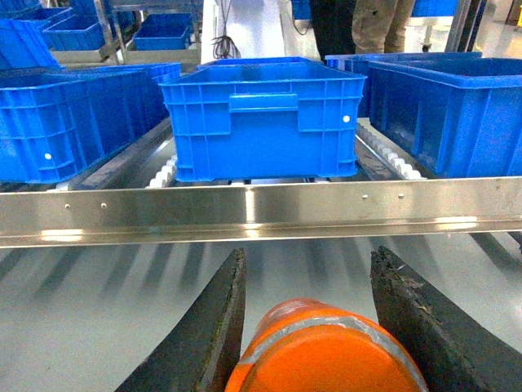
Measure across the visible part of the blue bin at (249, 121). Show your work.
Actual size ≈ 28.9 cm
Edge pixels: (173, 124), (356, 118)
Size in pixels = √((356 − 173)² + (124 − 118)²) = 183 px
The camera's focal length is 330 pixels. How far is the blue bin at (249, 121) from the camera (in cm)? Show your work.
Distance = focal length × actual size ÷ size in pixels = 330 × 28.9 ÷ 183 = 52.1 cm
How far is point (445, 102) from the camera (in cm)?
51.0
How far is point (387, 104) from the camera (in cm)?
77.5
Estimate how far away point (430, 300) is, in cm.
7.2
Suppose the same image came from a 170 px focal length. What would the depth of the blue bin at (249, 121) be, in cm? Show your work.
Distance = focal length × actual size ÷ size in pixels = 170 × 28.9 ÷ 183 = 26.8 cm
